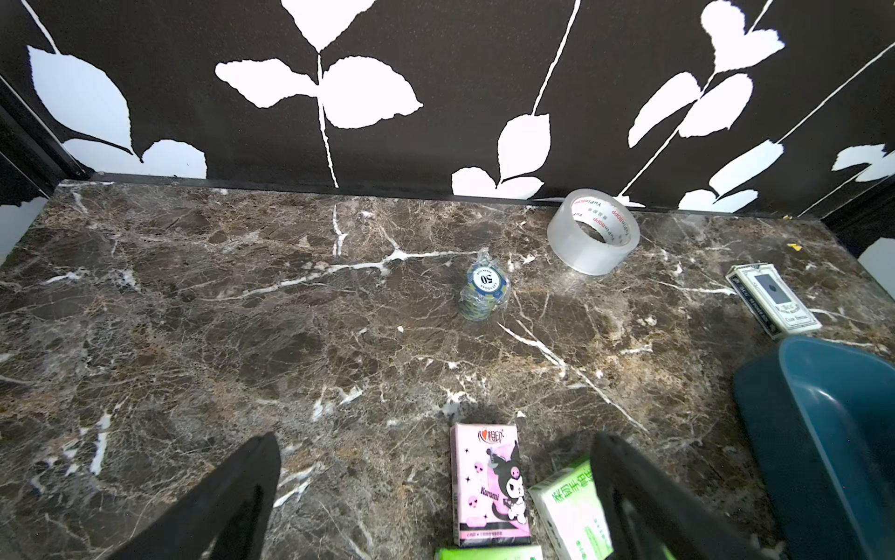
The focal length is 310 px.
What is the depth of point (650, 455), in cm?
29.2
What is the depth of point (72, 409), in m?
0.23
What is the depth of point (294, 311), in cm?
30.4
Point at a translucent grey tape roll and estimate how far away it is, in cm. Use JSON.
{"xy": [588, 206], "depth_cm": 42.2}
